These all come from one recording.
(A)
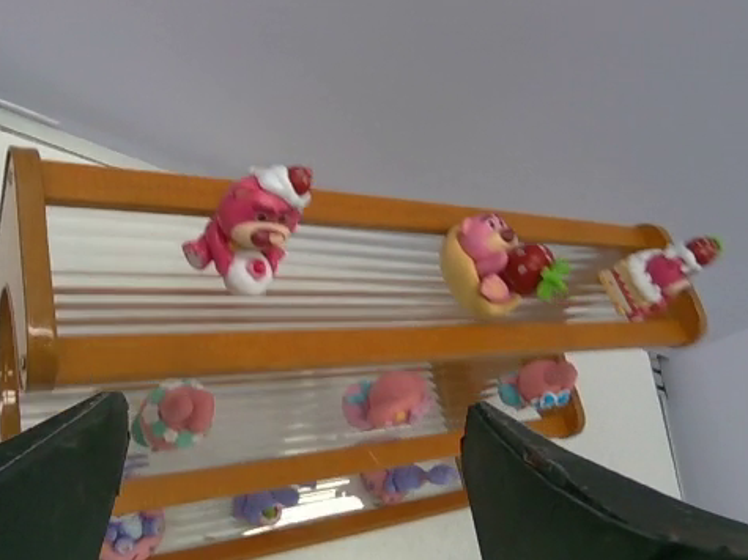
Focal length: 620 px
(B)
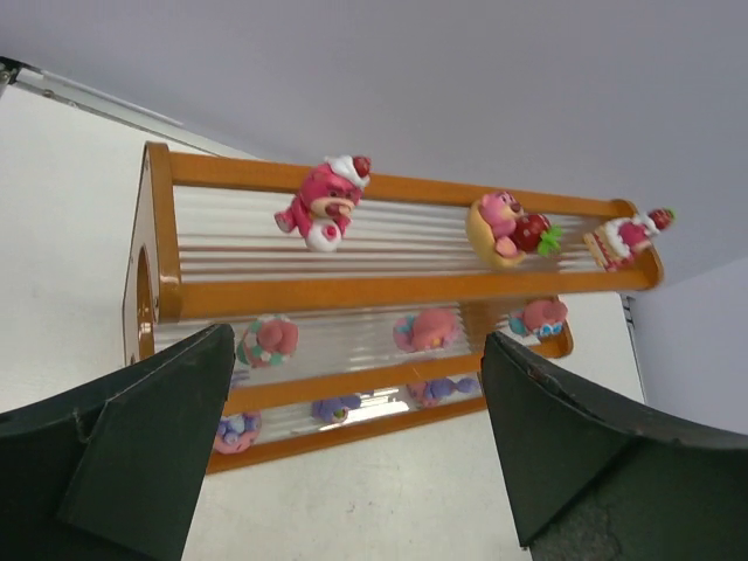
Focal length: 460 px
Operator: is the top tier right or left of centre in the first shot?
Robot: left
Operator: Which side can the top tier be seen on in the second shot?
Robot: left
